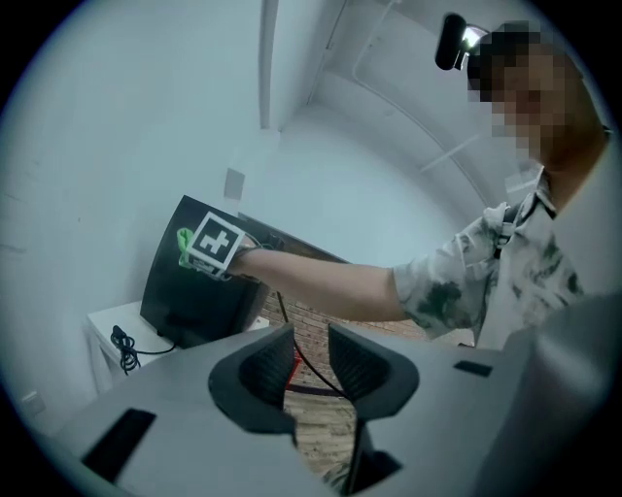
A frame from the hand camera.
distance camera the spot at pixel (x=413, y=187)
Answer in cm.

157.5 centimeters.

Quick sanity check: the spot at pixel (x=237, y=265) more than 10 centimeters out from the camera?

Yep.

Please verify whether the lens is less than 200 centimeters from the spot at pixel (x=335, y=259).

Yep.

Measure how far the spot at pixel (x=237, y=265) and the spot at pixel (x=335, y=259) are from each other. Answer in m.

1.206 meters.

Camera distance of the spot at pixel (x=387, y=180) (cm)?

146.9 centimeters.

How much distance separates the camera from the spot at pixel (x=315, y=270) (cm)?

22.9 centimeters.

